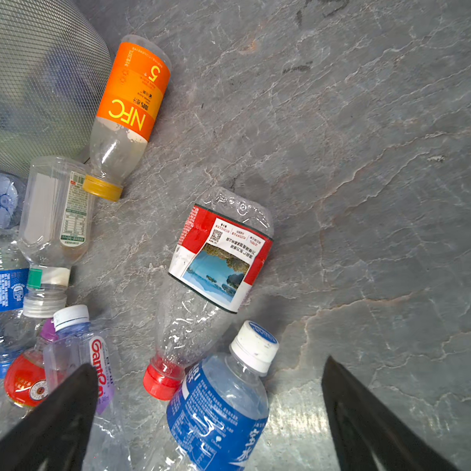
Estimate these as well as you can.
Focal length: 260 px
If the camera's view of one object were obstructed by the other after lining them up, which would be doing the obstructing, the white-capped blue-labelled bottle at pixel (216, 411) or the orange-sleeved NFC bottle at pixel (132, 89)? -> the white-capped blue-labelled bottle
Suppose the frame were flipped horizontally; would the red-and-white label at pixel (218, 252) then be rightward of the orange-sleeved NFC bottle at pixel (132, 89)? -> no
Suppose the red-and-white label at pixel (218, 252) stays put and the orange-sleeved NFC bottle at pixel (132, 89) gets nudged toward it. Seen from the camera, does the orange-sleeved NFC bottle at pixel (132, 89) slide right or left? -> right
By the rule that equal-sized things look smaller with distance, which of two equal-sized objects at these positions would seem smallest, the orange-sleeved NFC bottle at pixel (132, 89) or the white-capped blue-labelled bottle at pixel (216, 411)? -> the orange-sleeved NFC bottle
